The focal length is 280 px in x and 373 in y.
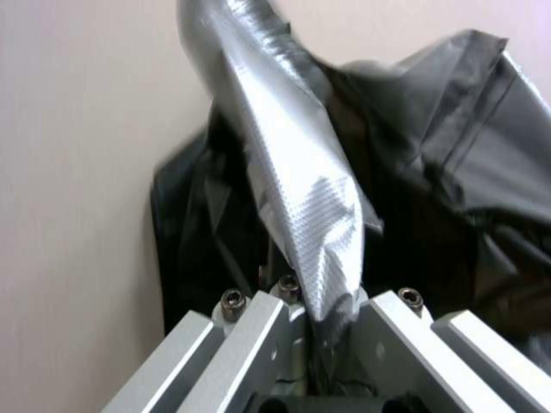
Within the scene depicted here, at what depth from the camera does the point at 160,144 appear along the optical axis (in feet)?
0.90

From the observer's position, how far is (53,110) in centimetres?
23.4

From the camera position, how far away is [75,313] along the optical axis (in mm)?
244

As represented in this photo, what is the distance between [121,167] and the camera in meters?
0.26

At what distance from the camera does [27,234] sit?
0.23 m

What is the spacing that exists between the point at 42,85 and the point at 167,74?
0.329 feet

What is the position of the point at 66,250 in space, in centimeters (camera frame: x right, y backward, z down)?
(-18.1, -24.0, 2.7)

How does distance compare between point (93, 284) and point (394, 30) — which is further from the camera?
point (394, 30)

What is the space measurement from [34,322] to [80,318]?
0.102 feet

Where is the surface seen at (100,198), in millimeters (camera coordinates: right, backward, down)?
(-158, -252, -6)

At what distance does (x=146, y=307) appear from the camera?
0.27 metres

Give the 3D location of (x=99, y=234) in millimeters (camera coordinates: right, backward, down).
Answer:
(-159, -252, 18)

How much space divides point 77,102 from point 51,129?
0.086 ft

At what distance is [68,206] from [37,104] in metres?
0.07

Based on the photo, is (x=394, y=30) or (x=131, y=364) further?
(x=394, y=30)

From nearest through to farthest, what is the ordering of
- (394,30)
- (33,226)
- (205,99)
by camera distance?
(33,226), (205,99), (394,30)

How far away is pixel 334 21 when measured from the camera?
37.1 centimetres

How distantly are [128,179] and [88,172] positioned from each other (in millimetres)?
33

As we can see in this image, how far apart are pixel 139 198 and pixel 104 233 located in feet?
0.12

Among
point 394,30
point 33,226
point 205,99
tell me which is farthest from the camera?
point 394,30

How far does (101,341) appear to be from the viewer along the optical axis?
255 mm

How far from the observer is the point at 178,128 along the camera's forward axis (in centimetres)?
28.3
